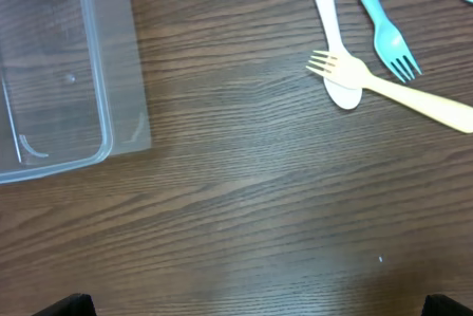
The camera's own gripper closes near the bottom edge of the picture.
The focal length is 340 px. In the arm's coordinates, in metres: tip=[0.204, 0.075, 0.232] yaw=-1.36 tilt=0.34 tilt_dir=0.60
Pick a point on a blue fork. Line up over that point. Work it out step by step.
Blue fork: pixel (393, 49)
Spot straight below the gripper: (286, 195)
Offset right in the picture: about 0.092 m
Offset up in the picture: about 0.133 m
Picture right, in the arm's axes = (cos(yaw), sin(yaw)) = (cos(-1.36), sin(-1.36)) = (0.209, -0.978)
Picture up, in the arm's axes = (-sin(yaw), cos(yaw)) = (0.978, 0.209)
Move = offset right * picture right + offset up * picture up = 0.092 * (0.209, -0.978) + 0.133 * (0.978, 0.209) = (0.149, -0.062) m
Target = tip + move = (0.204, 0.075) + (0.149, -0.062) = (0.353, 0.013) m
Length of the move = sqrt(0.149^2 + (-0.062)^2) = 0.161 m
Lined up before the move (within 0.02 m)? 0.161 >= 0.02, so no
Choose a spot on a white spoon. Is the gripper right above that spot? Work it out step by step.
White spoon: pixel (345, 96)
Spot straight below the gripper: (286, 195)
Offset right in the picture: about 0.052 m
Offset up in the picture: about 0.092 m
Picture right, in the arm's axes = (cos(yaw), sin(yaw)) = (cos(-1.36), sin(-1.36)) = (0.209, -0.978)
Picture up, in the arm's axes = (-sin(yaw), cos(yaw)) = (0.978, 0.209)
Move = offset right * picture right + offset up * picture up = 0.052 * (0.209, -0.978) + 0.092 * (0.978, 0.209) = (0.101, -0.032) m
Target = tip + move = (0.204, 0.075) + (0.101, -0.032) = (0.305, 0.043) m
Length of the move = sqrt(0.101^2 + (-0.032)^2) = 0.106 m
Lined up (within 0.02 m)? 0.106 >= 0.02, so no
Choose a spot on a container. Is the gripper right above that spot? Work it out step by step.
Container: pixel (31, 93)
Spot straight below the gripper: (286, 195)
Offset right in the picture: about -0.277 m
Offset up in the picture: about 0.105 m
Picture right, in the arm's axes = (cos(yaw), sin(yaw)) = (cos(-1.36), sin(-1.36)) = (0.209, -0.978)
Picture up, in the arm's axes = (-sin(yaw), cos(yaw)) = (0.978, 0.209)
Move = offset right * picture right + offset up * picture up = -0.277 * (0.209, -0.978) + 0.105 * (0.978, 0.209) = (0.045, 0.293) m
Target = tip + move = (0.204, 0.075) + (0.045, 0.293) = (0.249, 0.368) m
Length of the move = sqrt(0.045^2 + 0.293^2) = 0.296 m
Lined up (within 0.02 m)? 0.296 >= 0.02, so no
